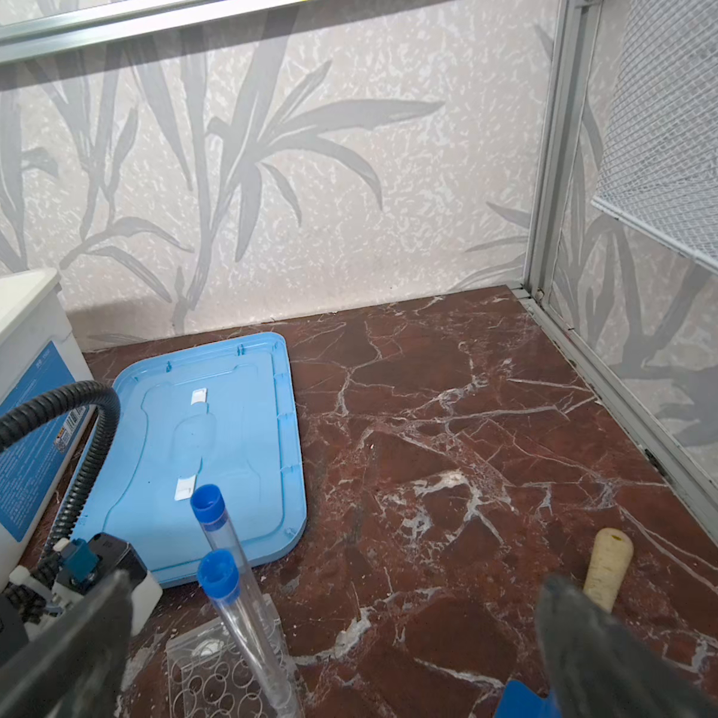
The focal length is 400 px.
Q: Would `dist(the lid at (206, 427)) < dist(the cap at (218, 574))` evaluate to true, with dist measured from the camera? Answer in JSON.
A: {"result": "no"}
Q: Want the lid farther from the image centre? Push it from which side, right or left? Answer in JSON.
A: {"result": "right"}
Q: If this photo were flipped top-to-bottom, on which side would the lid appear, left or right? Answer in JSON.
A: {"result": "left"}
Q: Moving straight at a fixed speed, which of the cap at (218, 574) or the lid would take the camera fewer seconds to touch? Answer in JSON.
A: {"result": "the cap"}
